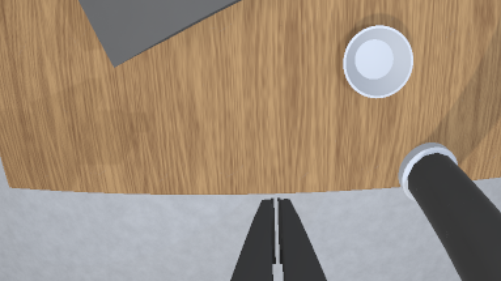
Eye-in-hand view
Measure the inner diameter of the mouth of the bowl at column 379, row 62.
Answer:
8.4 cm.
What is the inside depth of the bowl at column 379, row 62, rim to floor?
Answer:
2.1 cm.
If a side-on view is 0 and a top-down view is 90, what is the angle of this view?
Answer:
67°.
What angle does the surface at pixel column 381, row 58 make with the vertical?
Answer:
90°.
